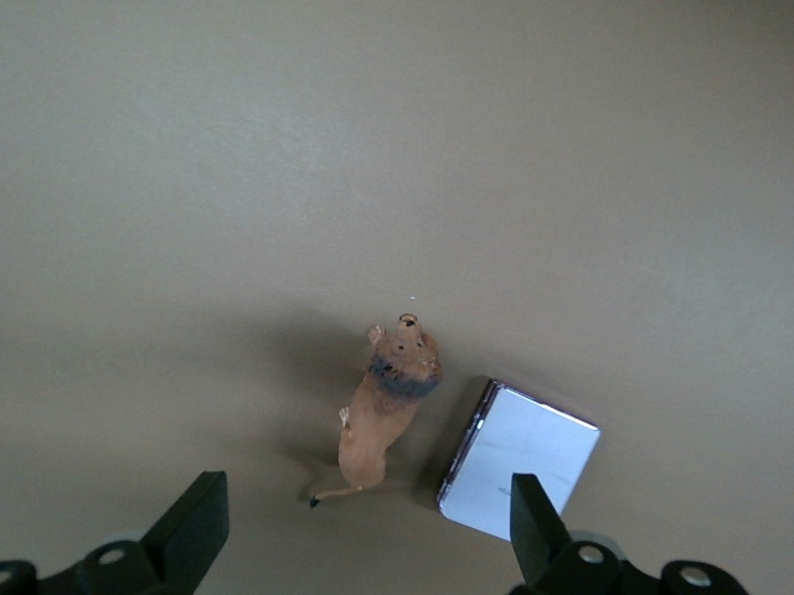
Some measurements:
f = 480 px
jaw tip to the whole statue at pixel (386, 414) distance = 0.064 m
